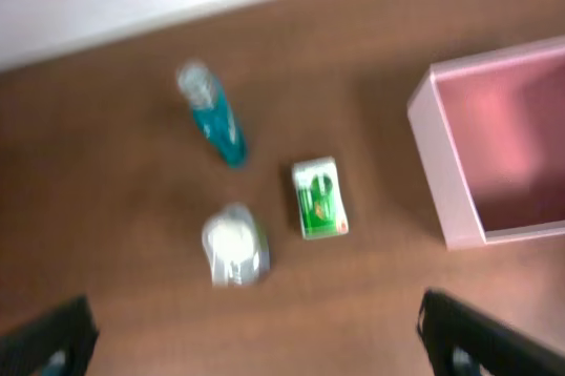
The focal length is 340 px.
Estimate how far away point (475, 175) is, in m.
0.434
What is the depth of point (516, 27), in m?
0.474
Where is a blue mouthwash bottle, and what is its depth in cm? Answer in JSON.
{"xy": [201, 87], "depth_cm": 32.8}
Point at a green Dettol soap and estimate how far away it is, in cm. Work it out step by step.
Position in the image: (325, 222)
Endpoints: (298, 203), (340, 194)
Size in pixels = √((340 - 298)² + (203 - 194)²) = 43 px
Real size ≈ 5.2 cm
Distance = focal length × real size / size in pixels = 340 × 5.2 / 43 = 41.1 cm
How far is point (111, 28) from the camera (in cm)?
57.0
